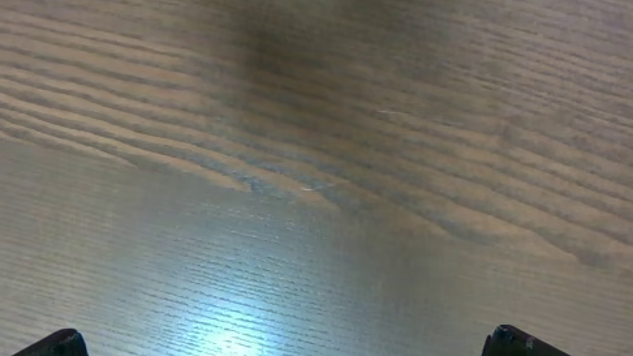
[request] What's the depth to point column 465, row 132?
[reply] Maybe 283 mm.
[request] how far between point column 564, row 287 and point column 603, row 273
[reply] Just about 28 mm.
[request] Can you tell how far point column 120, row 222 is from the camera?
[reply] Roughly 265 mm.
